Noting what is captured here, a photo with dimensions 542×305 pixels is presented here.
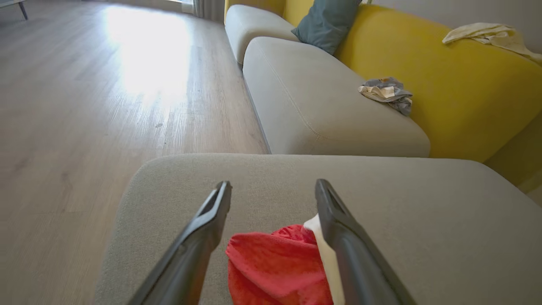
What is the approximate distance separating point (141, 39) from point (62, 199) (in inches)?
67.84

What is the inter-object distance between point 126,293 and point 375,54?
1.311m

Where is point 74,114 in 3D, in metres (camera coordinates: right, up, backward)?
(-0.916, 0.183, -0.959)

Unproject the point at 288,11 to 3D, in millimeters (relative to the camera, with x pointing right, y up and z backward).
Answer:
(195, 1459, -2147)

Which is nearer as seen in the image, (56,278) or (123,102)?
(56,278)

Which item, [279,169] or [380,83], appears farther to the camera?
[380,83]

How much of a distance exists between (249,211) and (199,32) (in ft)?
8.505

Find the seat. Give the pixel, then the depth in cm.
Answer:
[424, 220], 41.7 cm

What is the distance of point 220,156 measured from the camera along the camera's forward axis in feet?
1.478

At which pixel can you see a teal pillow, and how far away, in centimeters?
(327, 21), 128.9 centimeters

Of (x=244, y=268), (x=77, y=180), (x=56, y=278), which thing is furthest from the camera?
(x=77, y=180)

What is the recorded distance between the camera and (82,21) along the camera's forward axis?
1893 mm

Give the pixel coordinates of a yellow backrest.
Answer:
[445, 80]

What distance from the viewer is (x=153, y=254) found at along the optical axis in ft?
0.923

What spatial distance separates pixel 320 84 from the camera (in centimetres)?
88.4

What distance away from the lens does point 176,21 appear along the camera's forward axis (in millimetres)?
2477

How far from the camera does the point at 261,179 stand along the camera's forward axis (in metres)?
0.414

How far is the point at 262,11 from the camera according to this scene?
6.687 ft

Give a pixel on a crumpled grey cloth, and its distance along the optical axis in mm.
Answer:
[387, 93], 835 mm

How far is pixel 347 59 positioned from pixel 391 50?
322 millimetres

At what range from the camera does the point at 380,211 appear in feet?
1.341
